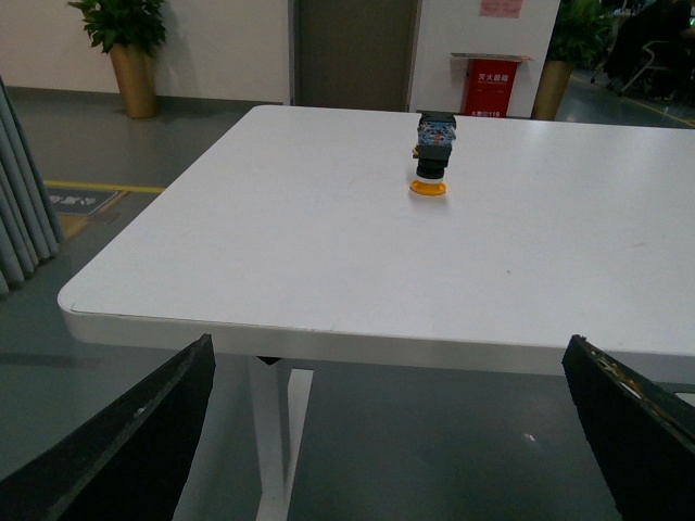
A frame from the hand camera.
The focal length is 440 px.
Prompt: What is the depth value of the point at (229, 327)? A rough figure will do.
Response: 26cm.

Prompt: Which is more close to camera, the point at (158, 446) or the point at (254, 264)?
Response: The point at (158, 446).

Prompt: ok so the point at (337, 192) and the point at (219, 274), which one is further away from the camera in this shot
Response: The point at (337, 192).

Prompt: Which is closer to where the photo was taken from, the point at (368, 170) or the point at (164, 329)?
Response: The point at (164, 329).

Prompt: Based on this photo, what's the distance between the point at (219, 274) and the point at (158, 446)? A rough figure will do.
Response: 24cm.

